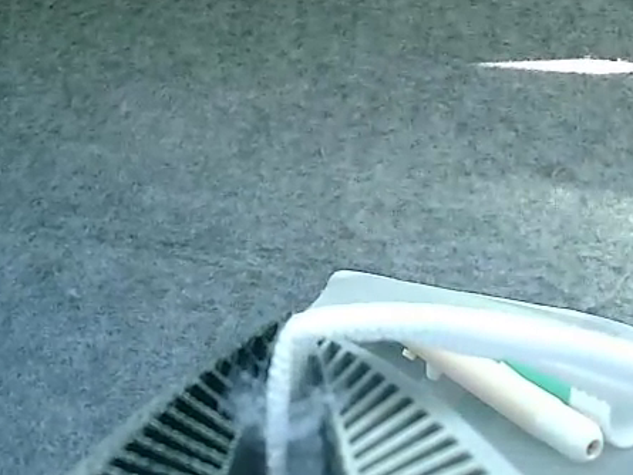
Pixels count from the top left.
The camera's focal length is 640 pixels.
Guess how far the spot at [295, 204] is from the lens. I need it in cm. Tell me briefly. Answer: From the lens, the spot at [295, 204] is about 31.9cm away.
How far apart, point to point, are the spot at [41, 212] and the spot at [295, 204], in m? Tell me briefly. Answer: A straight line from the spot at [41, 212] to the spot at [295, 204] would be 0.131m long.
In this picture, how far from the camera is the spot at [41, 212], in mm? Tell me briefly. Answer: In this image, the depth of the spot at [41, 212] is roughly 332mm.
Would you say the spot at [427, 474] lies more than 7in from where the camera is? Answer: no
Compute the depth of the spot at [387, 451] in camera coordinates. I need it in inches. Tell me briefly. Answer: In camera coordinates, the spot at [387, 451] has a depth of 3.7in.
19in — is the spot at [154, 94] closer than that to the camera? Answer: yes
